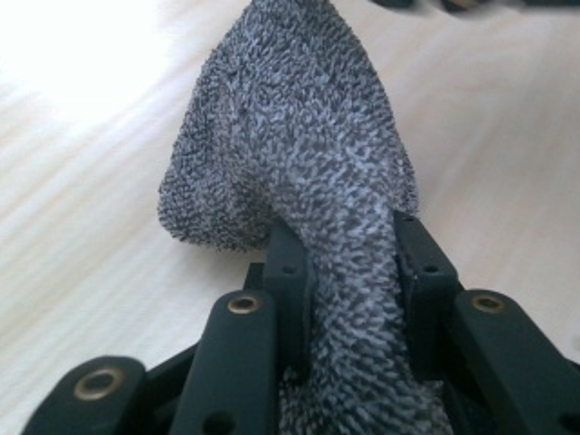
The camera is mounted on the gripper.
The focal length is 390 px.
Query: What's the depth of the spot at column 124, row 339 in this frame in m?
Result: ~0.150m
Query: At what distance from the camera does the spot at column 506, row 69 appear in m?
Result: ~0.210m
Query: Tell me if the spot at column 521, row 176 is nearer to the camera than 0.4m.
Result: Yes
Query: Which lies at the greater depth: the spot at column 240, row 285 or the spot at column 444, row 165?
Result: The spot at column 444, row 165
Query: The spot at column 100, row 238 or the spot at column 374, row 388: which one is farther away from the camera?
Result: The spot at column 100, row 238
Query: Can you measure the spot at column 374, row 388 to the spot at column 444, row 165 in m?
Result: ~0.144m
